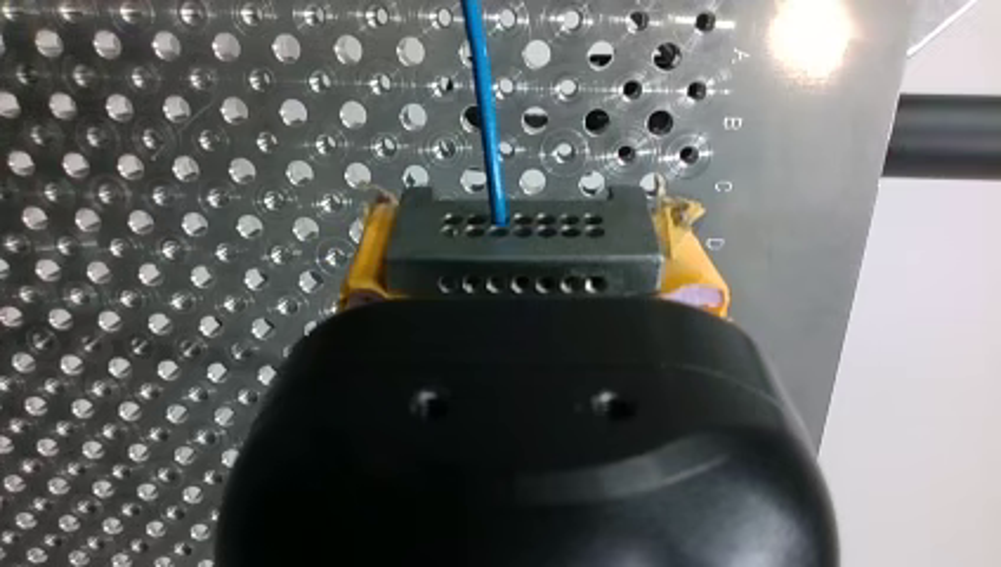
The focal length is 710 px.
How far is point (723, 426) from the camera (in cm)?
6.8
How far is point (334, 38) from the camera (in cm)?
22.7
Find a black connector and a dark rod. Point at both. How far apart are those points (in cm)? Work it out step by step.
Black connector: at (520, 244), depth ≈ 11.3 cm
Dark rod: at (945, 133), depth ≈ 25.2 cm
Offset across the image ≈ 16.3 cm
Depth offset = 25.2 - 11.3 = 13.9 cm
Straight-line distance = √(offset across the image² + depth offset²) = √(16.3² + 13.9²) = 21.4 cm
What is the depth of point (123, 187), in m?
0.251
